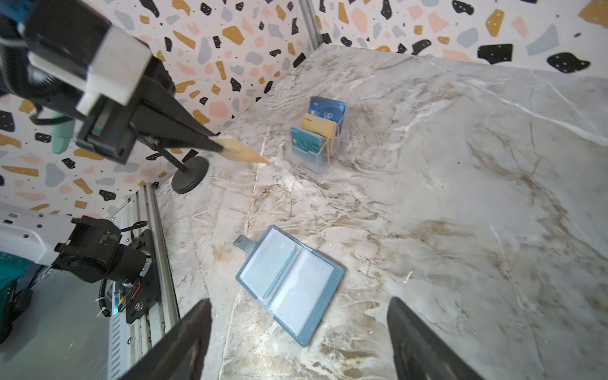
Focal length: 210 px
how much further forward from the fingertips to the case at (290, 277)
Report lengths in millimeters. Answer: 164
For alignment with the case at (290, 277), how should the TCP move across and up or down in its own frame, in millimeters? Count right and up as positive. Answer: -16, -163
